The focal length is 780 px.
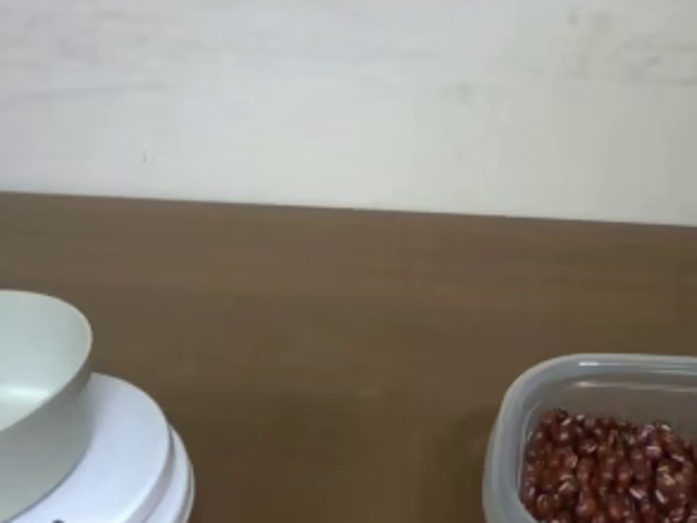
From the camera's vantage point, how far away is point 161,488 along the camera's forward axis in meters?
0.322

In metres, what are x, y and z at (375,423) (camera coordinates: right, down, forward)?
(0.015, 0.083, 0.396)

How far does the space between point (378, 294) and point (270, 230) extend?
138 millimetres

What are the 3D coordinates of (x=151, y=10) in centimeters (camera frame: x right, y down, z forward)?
(-14.2, -18.6, 62.7)

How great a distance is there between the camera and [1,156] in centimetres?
72.0

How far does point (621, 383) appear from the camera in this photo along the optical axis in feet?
0.968

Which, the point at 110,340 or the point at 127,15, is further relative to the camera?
the point at 127,15

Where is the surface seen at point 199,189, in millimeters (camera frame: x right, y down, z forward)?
(-119, -59, 684)

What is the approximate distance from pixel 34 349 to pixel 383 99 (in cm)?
33.6

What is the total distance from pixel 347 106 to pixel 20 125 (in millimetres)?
277

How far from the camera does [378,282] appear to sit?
532 millimetres

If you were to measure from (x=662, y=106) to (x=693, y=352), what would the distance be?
0.212 m

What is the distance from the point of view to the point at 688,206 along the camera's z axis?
0.574m

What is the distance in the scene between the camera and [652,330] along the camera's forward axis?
0.450 meters

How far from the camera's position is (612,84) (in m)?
0.552

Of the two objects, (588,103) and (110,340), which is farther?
(588,103)

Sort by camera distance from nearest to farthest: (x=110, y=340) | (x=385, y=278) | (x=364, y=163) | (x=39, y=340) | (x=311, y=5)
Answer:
(x=39, y=340), (x=110, y=340), (x=385, y=278), (x=311, y=5), (x=364, y=163)

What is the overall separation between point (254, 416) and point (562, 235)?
11.33 inches

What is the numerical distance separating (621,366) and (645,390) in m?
0.014

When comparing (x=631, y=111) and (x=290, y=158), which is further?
(x=290, y=158)

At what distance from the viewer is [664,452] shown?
275 millimetres

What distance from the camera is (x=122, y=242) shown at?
0.620 m

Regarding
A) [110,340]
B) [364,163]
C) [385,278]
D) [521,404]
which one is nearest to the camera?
[521,404]
